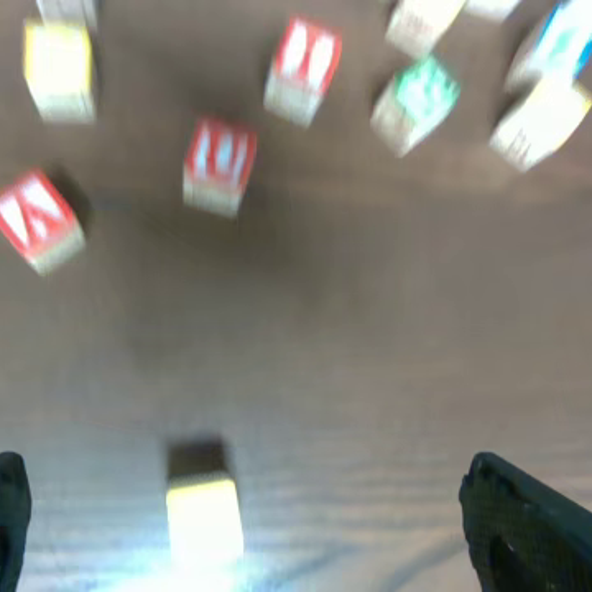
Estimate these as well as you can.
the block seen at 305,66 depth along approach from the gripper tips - 22.7 cm.
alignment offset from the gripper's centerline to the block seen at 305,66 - Right by 3.4 cm, then up by 5.8 cm.
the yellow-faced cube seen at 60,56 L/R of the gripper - Left.
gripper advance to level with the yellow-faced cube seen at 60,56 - 20.9 cm.
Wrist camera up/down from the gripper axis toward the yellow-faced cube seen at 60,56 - Up.
